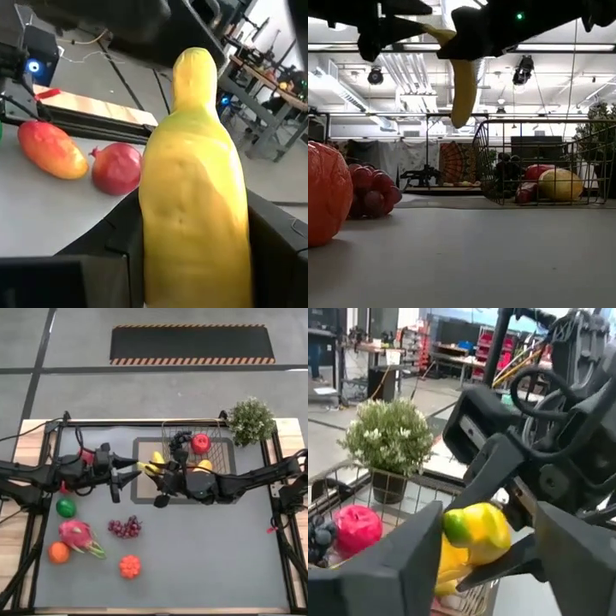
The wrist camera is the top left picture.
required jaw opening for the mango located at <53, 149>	0.059 m
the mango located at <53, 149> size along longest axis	0.109 m
